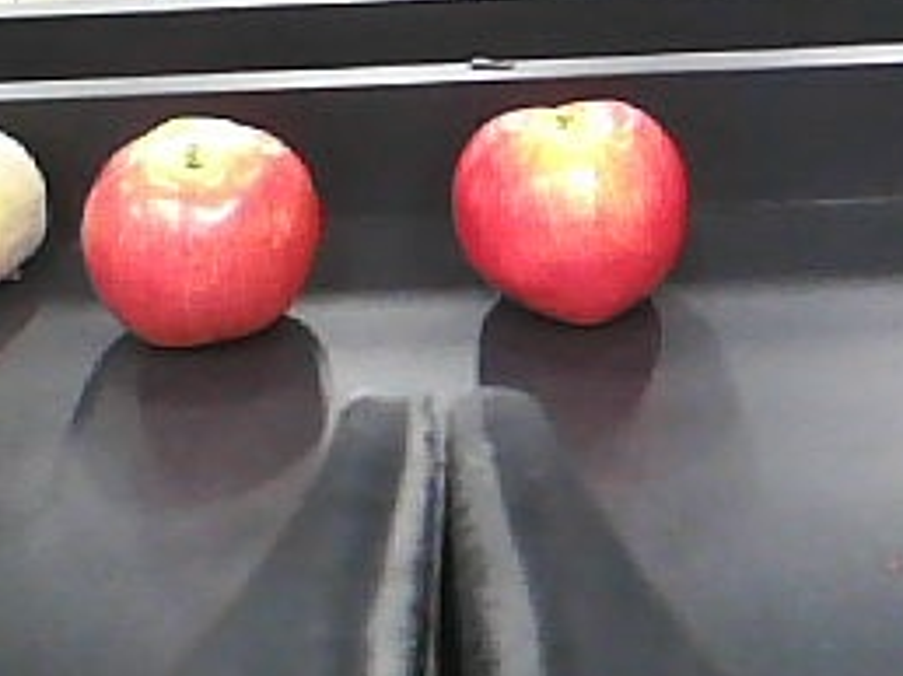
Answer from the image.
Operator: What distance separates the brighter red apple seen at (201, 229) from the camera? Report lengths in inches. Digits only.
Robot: 27.1
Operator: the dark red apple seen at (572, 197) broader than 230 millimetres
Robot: nope
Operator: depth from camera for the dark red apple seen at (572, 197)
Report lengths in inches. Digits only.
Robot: 27.2
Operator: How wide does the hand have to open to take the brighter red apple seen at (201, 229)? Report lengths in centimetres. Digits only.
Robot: 9.7
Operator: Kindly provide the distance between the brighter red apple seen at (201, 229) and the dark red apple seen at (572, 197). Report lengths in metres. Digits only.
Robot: 0.148
